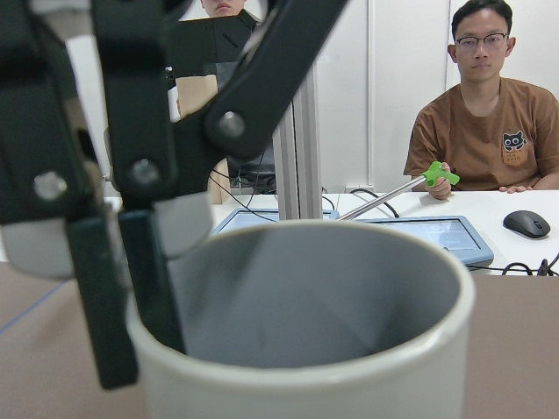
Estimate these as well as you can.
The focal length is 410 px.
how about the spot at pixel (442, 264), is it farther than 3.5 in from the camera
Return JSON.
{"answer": true}
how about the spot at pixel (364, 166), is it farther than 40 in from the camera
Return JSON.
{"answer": true}
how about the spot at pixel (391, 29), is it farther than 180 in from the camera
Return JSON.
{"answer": false}
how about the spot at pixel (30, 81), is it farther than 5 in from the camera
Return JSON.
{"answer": false}
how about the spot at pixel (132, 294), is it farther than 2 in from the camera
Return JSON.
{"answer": true}
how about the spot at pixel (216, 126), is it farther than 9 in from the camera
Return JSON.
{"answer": false}
